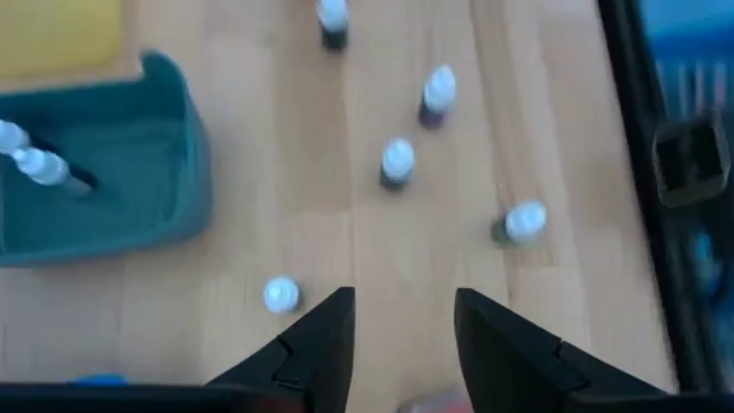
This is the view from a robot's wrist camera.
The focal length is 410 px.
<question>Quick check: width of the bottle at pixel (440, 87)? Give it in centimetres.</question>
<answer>Looks like 1.8cm.</answer>
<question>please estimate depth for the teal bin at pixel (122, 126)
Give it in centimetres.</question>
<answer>Its depth is about 26.4cm.</answer>
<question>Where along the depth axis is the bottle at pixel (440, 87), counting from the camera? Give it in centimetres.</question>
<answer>It's about 23.5cm away.</answer>
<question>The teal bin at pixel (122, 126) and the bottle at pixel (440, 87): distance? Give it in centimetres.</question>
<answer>I get 20.2cm.</answer>
